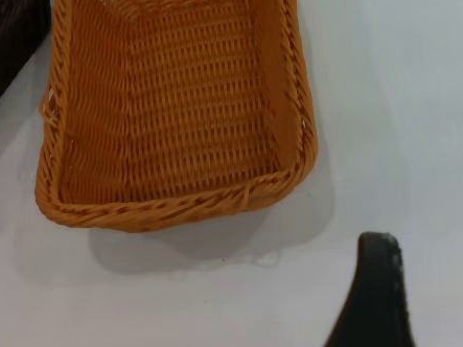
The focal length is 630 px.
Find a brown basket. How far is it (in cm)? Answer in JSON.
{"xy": [177, 108], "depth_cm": 53.3}
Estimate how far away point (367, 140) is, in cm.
48.7
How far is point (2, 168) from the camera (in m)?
0.51
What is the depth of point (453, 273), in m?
0.43
